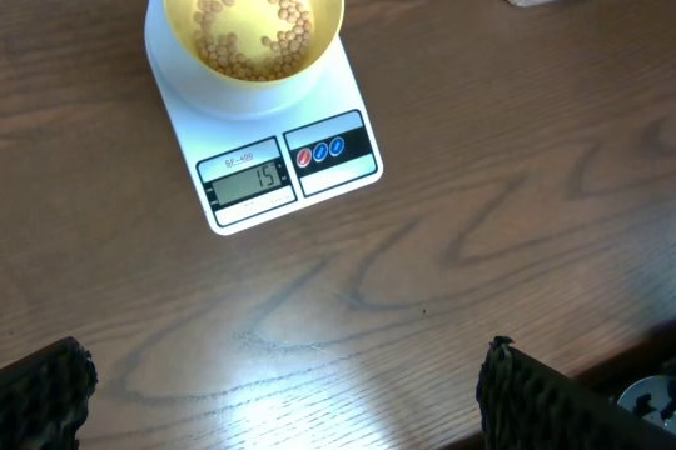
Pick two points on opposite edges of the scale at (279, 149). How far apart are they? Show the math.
True size ≈ 15.0 cm
Edges: (173, 124), (347, 61)
Size in the image = √((347 - 173)² + (124 - 61)²) = 185 px
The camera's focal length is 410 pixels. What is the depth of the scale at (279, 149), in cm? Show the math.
Distance from the camera = focal length × true size / size in the image = 410 × 15.0 / 185 = 33.2 cm
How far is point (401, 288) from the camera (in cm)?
35.6
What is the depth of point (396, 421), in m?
0.351
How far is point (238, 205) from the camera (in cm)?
32.4
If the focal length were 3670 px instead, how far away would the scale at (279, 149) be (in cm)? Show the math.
Distance from the camera = focal length × true size / size in the image = 3670 × 15.0 / 185 = 297.6 cm
